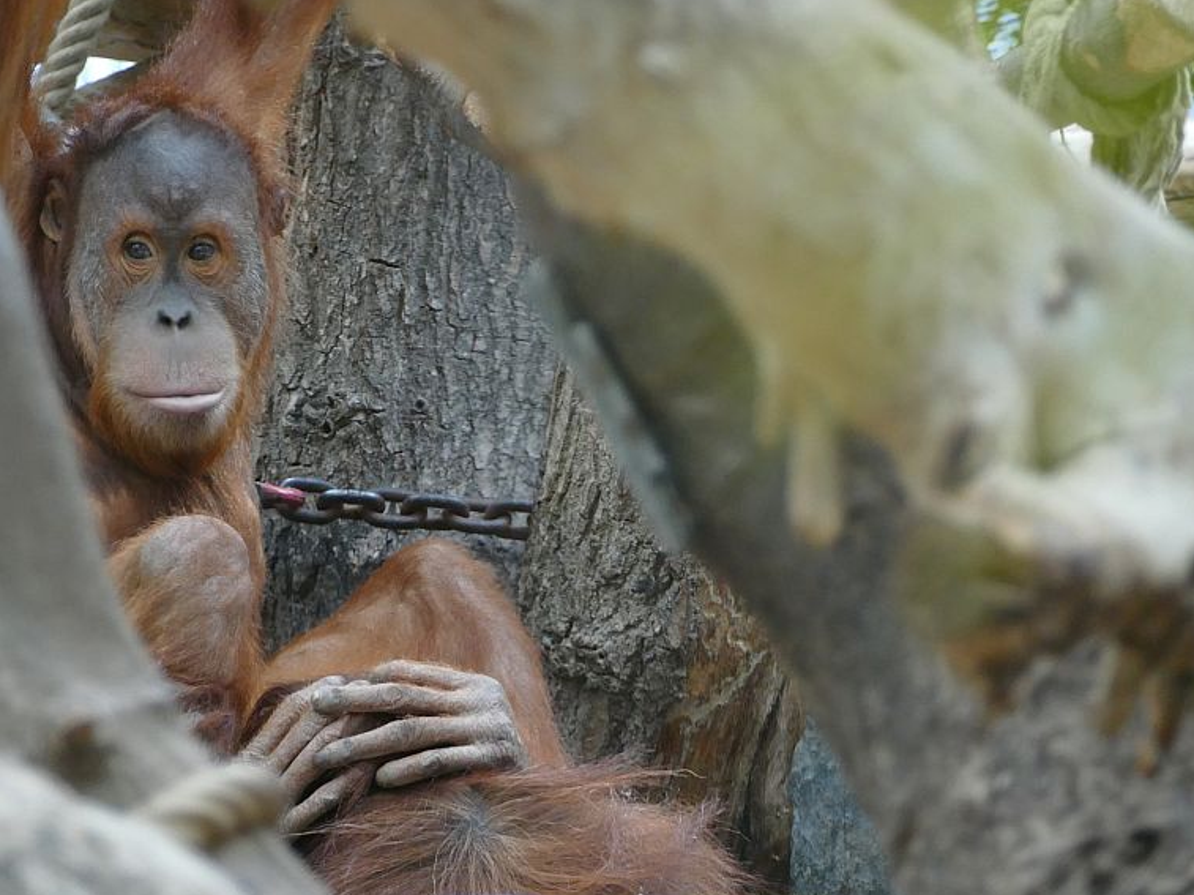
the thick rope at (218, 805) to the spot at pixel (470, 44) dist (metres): 0.61
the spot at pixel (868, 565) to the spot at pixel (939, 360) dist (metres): 0.18
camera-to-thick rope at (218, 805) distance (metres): 2.28
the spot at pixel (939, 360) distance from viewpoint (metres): 2.28
